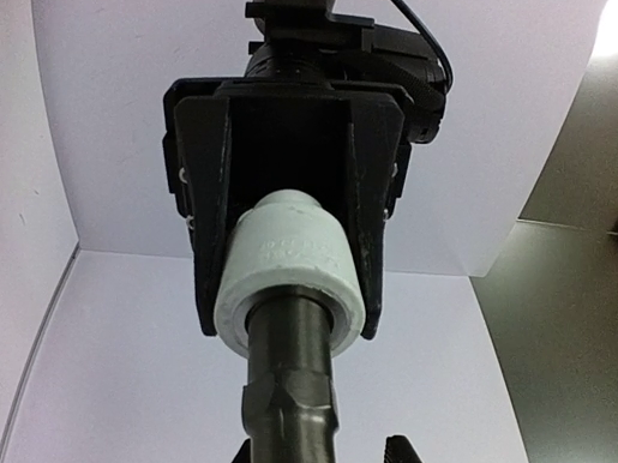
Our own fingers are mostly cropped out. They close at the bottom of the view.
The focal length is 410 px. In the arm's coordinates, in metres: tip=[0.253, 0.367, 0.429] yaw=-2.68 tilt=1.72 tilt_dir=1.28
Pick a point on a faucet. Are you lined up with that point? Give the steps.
Faucet: pixel (295, 422)
Spot straight below the gripper: left of the image
Offset right in the image ≈ 0.028 m
Offset up in the image ≈ -0.009 m
Image right, in the arm's axes = (cos(yaw), sin(yaw)) = (cos(-2.68), sin(-2.68)) = (-0.895, -0.445)
Image up, in the arm's axes = (-sin(yaw), cos(yaw)) = (0.445, -0.895)
Move = offset right · image right + offset up · image up = 0.028 · (-0.895, -0.445) + (-0.009) · (0.445, -0.895) = (-0.029, -0.004) m
Target = tip + move = (0.253, 0.367) + (-0.029, -0.004) = (0.224, 0.363) m
Distance to move = √((-0.029)² + (-0.004)²) = 0.029 m
Lined up (within 0.02 m)? 0.029 ≥ 0.02, so no
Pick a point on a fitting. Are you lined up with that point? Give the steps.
Fitting: pixel (295, 271)
Spot straight below the gripper: left of the image
Offset right in the image ≈ 0.016 m
Offset up in the image ≈ -0.042 m
Image right, in the arm's axes = (cos(yaw), sin(yaw)) = (cos(-2.68), sin(-2.68)) = (-0.895, -0.445)
Image up, in the arm's axes = (-sin(yaw), cos(yaw)) = (0.445, -0.895)
Move = offset right · image right + offset up · image up = 0.016 · (-0.895, -0.445) + (-0.042) · (0.445, -0.895) = (-0.033, 0.030) m
Target = tip + move = (0.253, 0.367) + (-0.033, 0.030) = (0.220, 0.397) m
Distance to move = √((-0.033)² + 0.030²) = 0.045 m
Lined up (within 0.02 m)? 0.045 ≥ 0.02, so no
